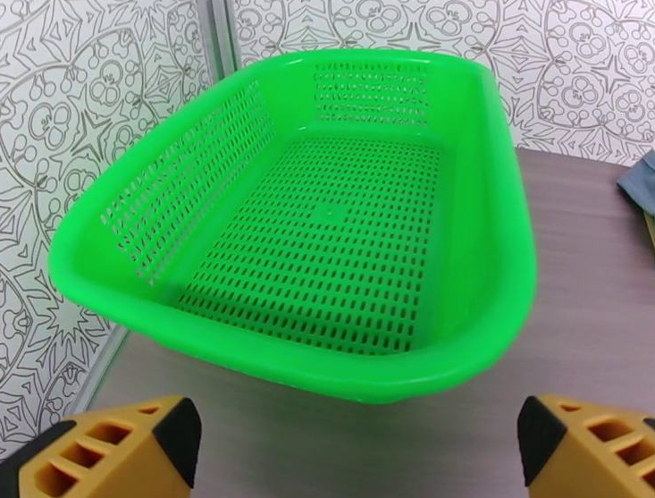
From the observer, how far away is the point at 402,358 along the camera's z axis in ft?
0.378

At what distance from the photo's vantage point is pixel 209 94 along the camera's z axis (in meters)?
0.313

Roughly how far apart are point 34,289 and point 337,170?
1.002 feet

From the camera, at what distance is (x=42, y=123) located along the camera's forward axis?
0.680 feet

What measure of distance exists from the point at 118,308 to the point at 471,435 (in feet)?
0.619

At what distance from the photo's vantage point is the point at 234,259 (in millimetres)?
292

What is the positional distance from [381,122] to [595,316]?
0.299 metres

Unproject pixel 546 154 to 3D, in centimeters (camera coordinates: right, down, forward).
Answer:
(26.7, -11.7, 39.1)

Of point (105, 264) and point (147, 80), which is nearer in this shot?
point (105, 264)

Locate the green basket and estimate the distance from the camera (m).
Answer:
(504, 243), 0.150 m

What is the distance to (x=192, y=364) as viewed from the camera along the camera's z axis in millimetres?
226

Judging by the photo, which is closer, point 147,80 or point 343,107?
point 147,80

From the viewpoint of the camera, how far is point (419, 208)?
31.6 cm

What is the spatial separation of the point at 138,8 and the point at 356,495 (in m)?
0.423

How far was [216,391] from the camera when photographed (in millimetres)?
210

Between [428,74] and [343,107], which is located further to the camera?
[343,107]

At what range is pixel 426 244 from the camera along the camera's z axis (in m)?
0.284

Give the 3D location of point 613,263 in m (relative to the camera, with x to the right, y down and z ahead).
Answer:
(0.251, 0.013, 0.256)
